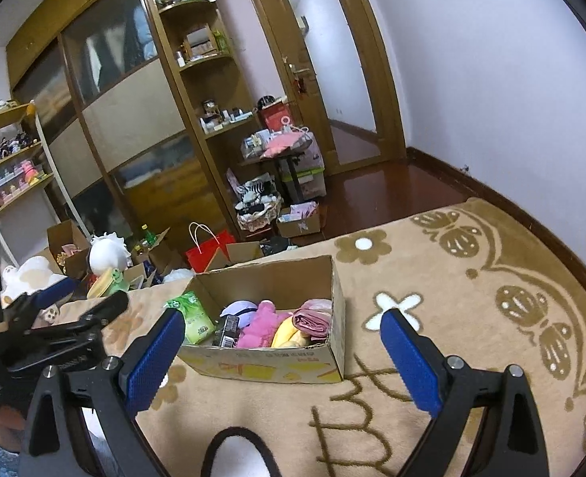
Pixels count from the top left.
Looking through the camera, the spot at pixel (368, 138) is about 195cm away.
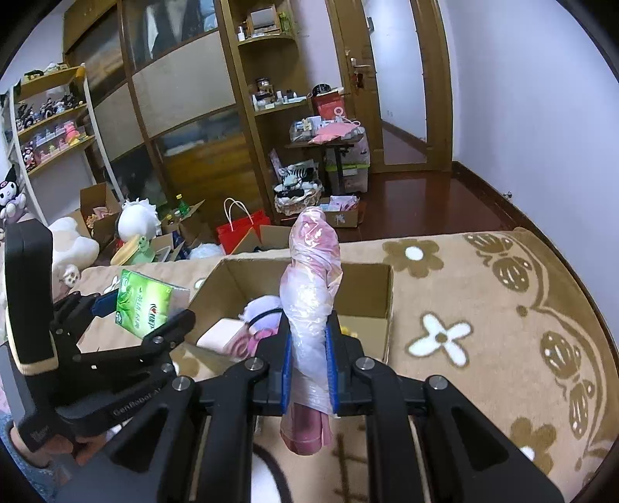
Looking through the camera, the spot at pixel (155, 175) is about 139cm away.
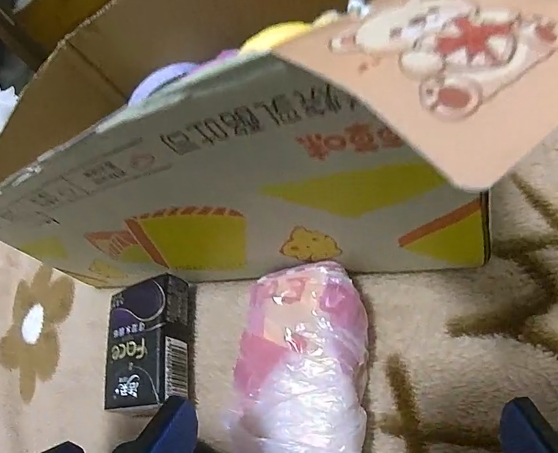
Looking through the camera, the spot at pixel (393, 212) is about 12cm away.
